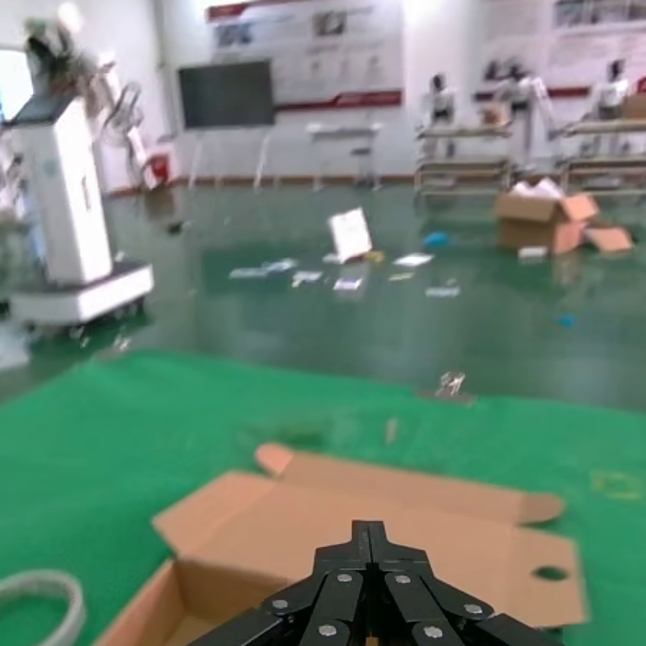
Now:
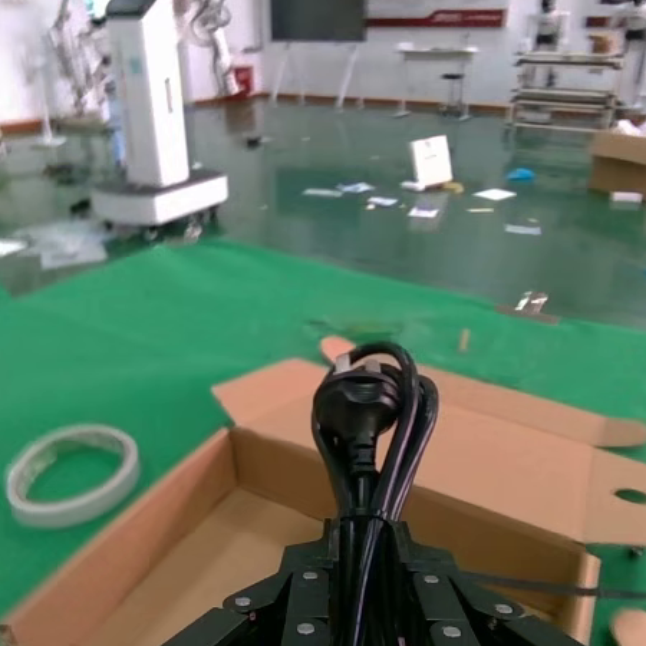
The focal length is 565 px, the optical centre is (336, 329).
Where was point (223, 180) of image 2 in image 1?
[147, 270]
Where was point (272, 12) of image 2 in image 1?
[183, 103]
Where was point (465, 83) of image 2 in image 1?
[374, 157]
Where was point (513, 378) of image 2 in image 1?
[438, 464]
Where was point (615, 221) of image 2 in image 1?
[525, 275]
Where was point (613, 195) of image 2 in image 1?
[521, 251]
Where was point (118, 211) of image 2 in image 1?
[40, 312]
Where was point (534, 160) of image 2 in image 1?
[446, 221]
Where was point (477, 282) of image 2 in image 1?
[406, 346]
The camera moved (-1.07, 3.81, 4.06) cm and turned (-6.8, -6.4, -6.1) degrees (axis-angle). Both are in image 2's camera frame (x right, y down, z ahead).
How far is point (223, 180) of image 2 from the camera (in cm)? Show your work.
Match in image 1: (147, 270)
Lens distortion: small
With the camera's turn undone = (147, 270) rotated by (6.8, 6.4, 6.1) degrees = (222, 187)
Parallax in y = 187 - 180 = 7 px, too small to triangulate
Estimated depth ≈ 329.2 cm
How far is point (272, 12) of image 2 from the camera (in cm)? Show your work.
Match in image 1: (183, 103)
Lens distortion: small
With the camera's turn undone = (183, 103) rotated by (6.8, 6.4, 6.1) degrees = (271, 15)
Parallax in y = 15 - 12 = 3 px, too small to triangulate
Estimated depth ≈ 737.2 cm
